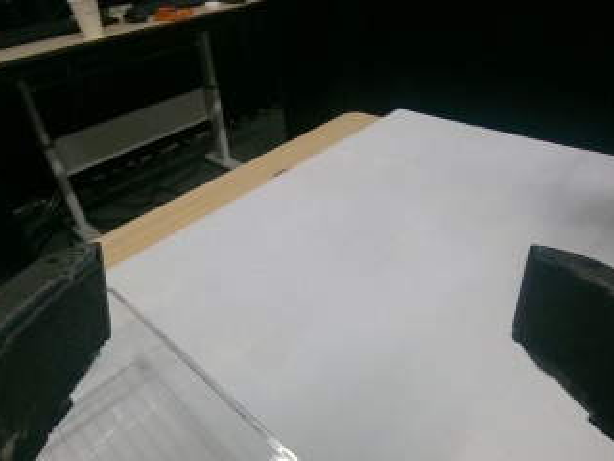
<question>the depth at the spot at pixel [488, 279]?
A) 79.1 centimetres B) 37.9 centimetres</question>
<answer>B</answer>
<question>Which object, the spot at pixel [352, 79] or the spot at pixel [319, 388], has more distance to the camera?
A) the spot at pixel [352, 79] B) the spot at pixel [319, 388]</question>
<answer>A</answer>
<question>Q: distance between the spot at pixel [352, 79] and the spot at pixel [198, 423]?
A) 243.9 centimetres B) 473.5 centimetres C) 919.3 centimetres D) 125.6 centimetres</question>
<answer>D</answer>
<question>Given the spot at pixel [198, 423] and the spot at pixel [568, 177], return the one closer to the camera.
A) the spot at pixel [568, 177] B) the spot at pixel [198, 423]</question>
<answer>B</answer>
<question>How far does the spot at pixel [348, 342] lie from the point of view of this shot?
A) 55.7 centimetres B) 32.7 centimetres C) 94.9 centimetres</question>
<answer>B</answer>
<question>How far away does the spot at pixel [436, 396] sit from the point where this was shot?
A) 28.9 centimetres B) 55.9 centimetres</question>
<answer>A</answer>
<question>Kindly provide the distance between the spot at pixel [488, 279] and the spot at pixel [319, 388].
A) 9.5 centimetres B) 18.5 centimetres</question>
<answer>B</answer>
